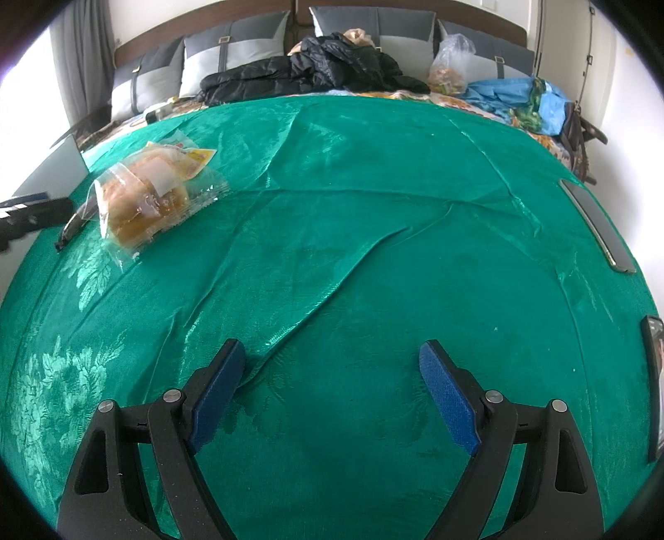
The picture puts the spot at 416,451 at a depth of 8.6 cm.
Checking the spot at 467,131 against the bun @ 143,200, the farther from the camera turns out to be the spot at 467,131.
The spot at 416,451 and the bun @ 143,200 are 22.3 cm apart.
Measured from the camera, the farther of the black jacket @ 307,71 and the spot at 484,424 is the black jacket @ 307,71.
